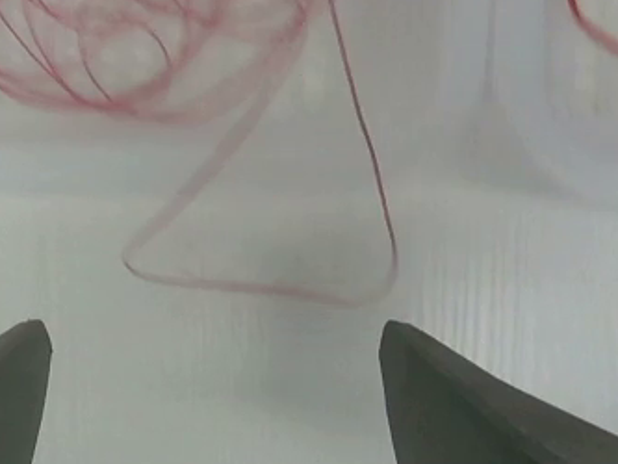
the spot at (522,82) depth (m)	0.21
the spot at (487,455) depth (m)	0.09
the spot at (403,277) depth (m)	0.32
the spot at (128,166) depth (m)	0.22
the spot at (279,149) depth (m)	0.32
